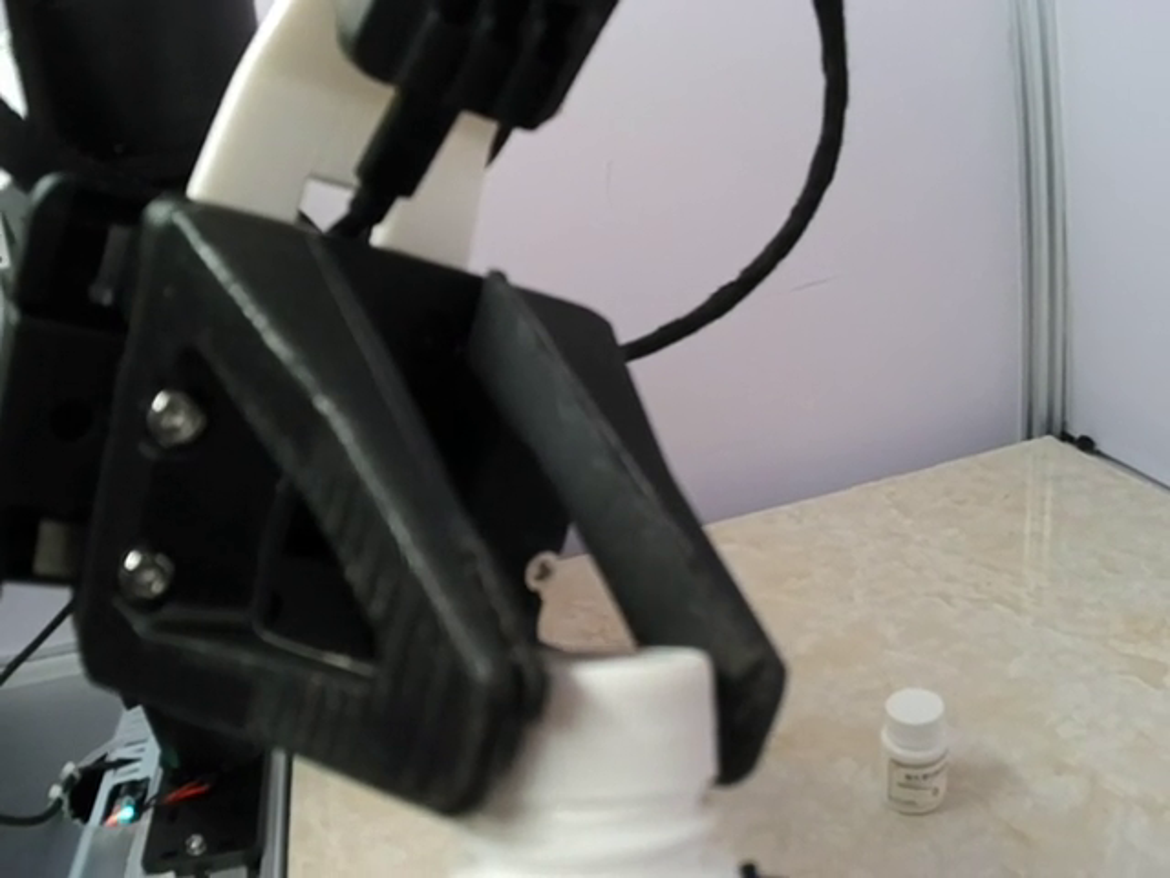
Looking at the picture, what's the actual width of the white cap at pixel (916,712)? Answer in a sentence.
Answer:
The true width of the white cap at pixel (916,712) is 2.8 cm.
